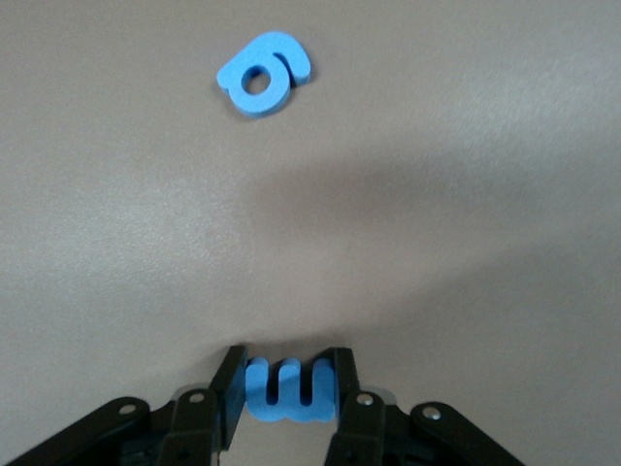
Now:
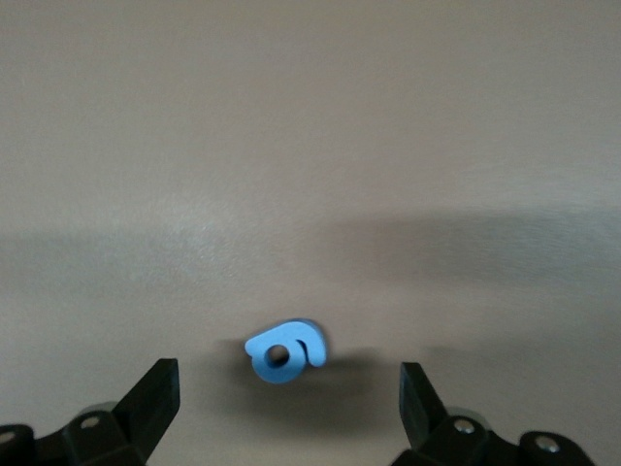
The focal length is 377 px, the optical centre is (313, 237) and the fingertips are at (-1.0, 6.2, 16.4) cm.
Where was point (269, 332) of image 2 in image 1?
[242, 52]
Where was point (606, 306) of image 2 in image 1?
out of view
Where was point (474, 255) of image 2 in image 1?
out of view
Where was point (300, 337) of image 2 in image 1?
[277, 50]
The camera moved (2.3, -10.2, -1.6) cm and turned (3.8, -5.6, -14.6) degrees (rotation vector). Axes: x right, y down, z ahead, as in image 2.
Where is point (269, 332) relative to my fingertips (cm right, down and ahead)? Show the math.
In image 1: (242, 52)
Lens distortion: small
Corrected for the turn = (242, 52) rotated by (-3.8, 5.6, 14.6) degrees = (324, 76)
Parallax in y = 76 − 332 = -256 px
Pixels from centre = 76 − 237 = -161 px
Depth = (focal length × move down − pixels from centre × move ahead) / parallax = (377 × (-10.2) − (-161) × (-1.6)) / (-256) = (-3845.4 − 257.6) / (-256) = -4103 / (-256) = 16.0 cm
Right of the camera = (x − centre x) × depth / focal length = (269 − 313) × 16.0 / 377 = -1.9 cm
Down from the camera = (y − centre y) × depth / focal length = (332 − 237) × 16.0 / 377 = 4.0 cm
Offset = (right, down, depth) − fingertips = (-1.9, 4.0, 16.0) − (-1.0, 6.2, 16.4) = (-0.9, -2.2, -0.4) cm
Between the fingers? no
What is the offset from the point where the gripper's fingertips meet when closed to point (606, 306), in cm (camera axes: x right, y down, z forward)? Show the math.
In image 1: out of view, so can't triangulate
Estimated depth ≈ 15.9 cm
Right of the camera = (x − centre x) × depth / focal length = (606 − 313) × 15.9 / 377 = 12.4 cm
Down from the camera = (y − centre y) × depth / focal length = (306 − 237) × 15.9 / 377 = 2.9 cm
Offset = (right, down, depth) − fingertips = (12.4, 2.9, 15.9) − (-1.0, 6.2, 16.4) = (13.4, -3.3, -0.5) cm
Between the fingers? no
